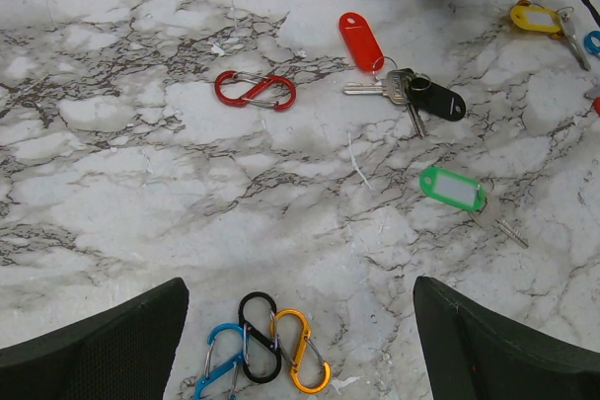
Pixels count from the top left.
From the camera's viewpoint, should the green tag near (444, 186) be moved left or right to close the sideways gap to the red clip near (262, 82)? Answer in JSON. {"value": "left"}
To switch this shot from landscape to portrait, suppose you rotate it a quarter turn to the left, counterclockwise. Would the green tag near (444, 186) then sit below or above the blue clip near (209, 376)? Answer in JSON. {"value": "above"}
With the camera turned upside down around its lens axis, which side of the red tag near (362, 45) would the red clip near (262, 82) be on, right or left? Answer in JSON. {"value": "right"}
